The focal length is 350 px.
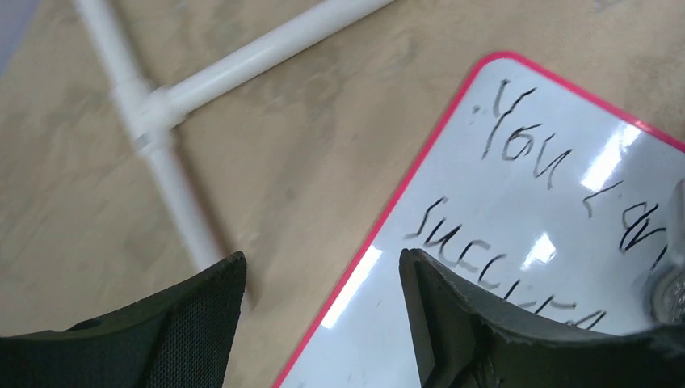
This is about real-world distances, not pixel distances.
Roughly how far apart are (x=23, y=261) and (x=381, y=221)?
386mm

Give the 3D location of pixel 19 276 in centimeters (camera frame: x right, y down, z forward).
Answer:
(-35.3, 8.6, 37.0)

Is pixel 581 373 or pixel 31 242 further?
pixel 31 242

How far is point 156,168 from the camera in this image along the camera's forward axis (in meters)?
0.305

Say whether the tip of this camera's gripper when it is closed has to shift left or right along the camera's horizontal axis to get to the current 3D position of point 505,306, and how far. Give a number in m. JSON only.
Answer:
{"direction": "right", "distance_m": 0.048}

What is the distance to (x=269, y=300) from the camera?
0.323 meters

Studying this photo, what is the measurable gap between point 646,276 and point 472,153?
16.4cm

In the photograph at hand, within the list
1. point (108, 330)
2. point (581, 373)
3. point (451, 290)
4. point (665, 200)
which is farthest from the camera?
point (665, 200)

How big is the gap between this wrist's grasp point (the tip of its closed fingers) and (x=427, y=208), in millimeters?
163

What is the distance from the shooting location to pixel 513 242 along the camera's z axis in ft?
0.926

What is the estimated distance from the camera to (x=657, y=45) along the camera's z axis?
0.261m

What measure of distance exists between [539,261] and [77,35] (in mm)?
481

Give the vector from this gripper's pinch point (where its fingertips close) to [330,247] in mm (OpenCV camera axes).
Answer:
(-7, 21, 162)

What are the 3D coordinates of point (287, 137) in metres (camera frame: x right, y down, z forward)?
(-0.054, -0.053, 0.313)

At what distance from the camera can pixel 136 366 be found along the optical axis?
0.224 feet

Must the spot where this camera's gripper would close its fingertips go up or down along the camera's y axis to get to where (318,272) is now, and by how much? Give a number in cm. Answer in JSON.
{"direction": "down", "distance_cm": 4.3}

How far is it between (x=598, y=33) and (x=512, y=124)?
9.3 cm

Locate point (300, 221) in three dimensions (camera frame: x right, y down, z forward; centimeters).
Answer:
(-4.2, 2.2, 31.4)

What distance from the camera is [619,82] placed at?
0.875 feet

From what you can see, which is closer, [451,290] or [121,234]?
[451,290]

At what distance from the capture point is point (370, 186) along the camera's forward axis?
30.1 centimetres

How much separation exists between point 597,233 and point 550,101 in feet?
0.363

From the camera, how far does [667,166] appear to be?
0.262 meters

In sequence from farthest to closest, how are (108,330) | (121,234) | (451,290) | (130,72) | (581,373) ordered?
(121,234) > (130,72) > (451,290) > (108,330) > (581,373)

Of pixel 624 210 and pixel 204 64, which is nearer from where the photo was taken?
pixel 624 210

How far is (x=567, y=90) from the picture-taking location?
0.271 m

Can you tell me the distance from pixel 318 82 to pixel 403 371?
265mm
